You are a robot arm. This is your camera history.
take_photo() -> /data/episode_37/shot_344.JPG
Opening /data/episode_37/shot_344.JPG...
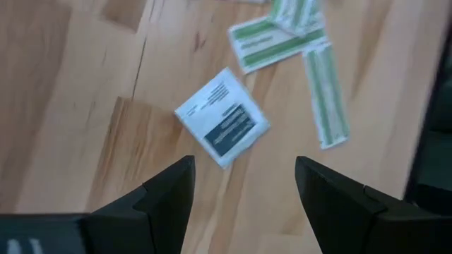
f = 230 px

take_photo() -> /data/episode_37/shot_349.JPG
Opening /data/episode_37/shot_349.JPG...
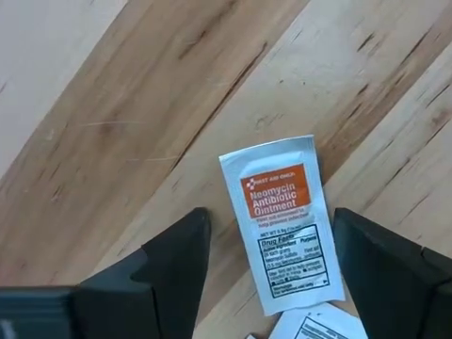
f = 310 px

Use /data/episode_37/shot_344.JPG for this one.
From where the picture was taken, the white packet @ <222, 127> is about 6 in away.
